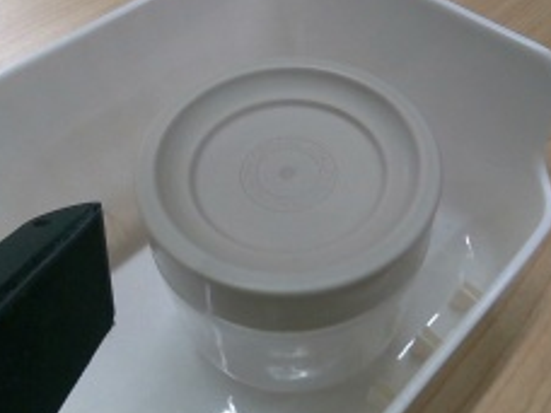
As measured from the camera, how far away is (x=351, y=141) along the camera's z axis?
0.146 m

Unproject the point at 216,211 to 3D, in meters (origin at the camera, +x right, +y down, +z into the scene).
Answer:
(-0.015, 0.001, 0.135)

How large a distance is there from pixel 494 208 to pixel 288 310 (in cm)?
11.8

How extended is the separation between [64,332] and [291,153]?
0.269ft

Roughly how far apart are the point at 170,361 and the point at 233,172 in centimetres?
9.2

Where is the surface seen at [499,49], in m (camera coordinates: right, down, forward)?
(0.072, -0.050, 0.163)

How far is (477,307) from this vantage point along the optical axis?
0.492 feet

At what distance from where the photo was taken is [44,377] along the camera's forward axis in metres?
0.074

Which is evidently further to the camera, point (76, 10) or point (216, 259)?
point (76, 10)

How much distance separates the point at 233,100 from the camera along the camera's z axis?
154 millimetres

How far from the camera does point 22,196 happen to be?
185 millimetres

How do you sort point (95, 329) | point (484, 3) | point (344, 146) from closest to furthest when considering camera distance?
point (95, 329) < point (344, 146) < point (484, 3)

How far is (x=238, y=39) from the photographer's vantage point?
0.214 metres

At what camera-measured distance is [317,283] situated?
116 mm

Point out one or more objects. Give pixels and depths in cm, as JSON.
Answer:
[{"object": "white bin", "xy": [465, 49], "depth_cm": 17.3}, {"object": "jar", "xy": [288, 220], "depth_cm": 13.2}]

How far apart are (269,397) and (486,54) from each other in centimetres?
14.0

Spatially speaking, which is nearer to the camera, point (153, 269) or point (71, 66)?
point (71, 66)

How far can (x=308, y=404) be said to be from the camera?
18.7cm
